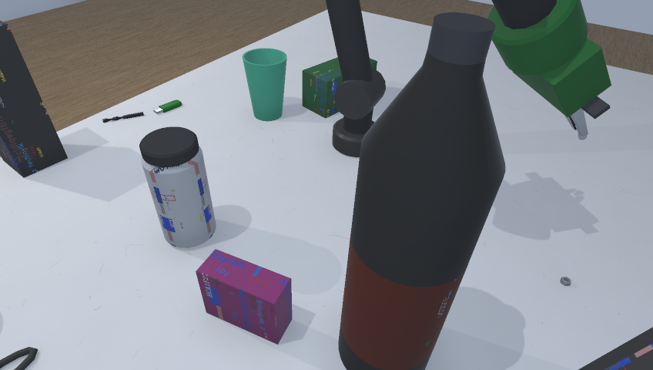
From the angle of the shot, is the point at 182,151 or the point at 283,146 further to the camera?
the point at 283,146

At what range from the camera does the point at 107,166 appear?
598 mm

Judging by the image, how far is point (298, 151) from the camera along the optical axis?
0.649 m

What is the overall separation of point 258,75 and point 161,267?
1.121 feet

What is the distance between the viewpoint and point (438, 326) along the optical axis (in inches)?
12.31

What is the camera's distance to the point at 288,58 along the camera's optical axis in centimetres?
93.8

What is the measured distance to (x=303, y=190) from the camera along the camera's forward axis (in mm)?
576

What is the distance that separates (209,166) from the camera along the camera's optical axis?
610mm

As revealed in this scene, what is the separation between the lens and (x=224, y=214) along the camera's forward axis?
53.1 cm

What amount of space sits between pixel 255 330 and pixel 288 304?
1.73 inches

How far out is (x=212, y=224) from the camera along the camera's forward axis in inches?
19.15

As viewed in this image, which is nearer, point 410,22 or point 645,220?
point 645,220

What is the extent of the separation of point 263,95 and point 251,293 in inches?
16.02

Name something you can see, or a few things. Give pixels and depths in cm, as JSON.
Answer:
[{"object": "bottle", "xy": [420, 202], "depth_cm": 22.1}, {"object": "plug", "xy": [168, 106], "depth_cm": 72.5}, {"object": "box", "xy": [246, 295], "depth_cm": 36.3}, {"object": "cup", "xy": [266, 82], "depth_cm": 66.1}]

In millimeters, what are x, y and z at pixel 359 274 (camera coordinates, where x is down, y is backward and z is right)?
(64, -289, 24)

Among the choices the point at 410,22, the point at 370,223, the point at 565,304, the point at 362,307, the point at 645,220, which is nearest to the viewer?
the point at 370,223

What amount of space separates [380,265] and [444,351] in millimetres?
189

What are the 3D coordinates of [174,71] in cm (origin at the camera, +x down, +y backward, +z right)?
(-73.9, -262.6, -99.0)
